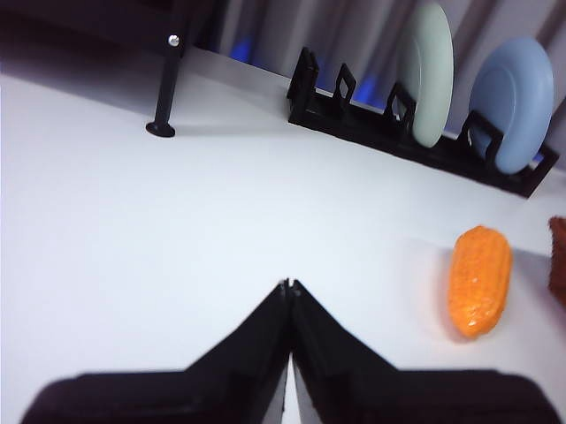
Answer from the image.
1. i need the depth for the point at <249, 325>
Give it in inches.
3.8 in.
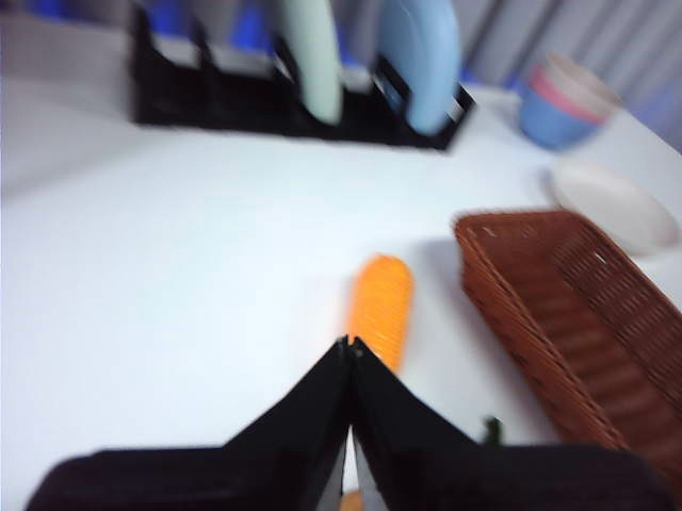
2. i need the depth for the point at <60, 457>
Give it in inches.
10.6 in.
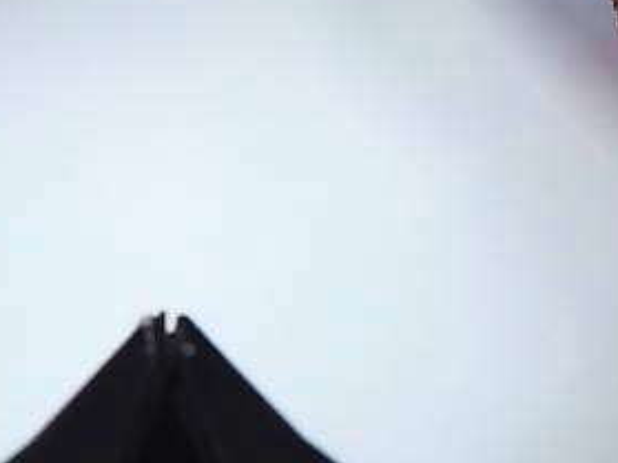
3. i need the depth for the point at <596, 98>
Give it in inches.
15.0 in.
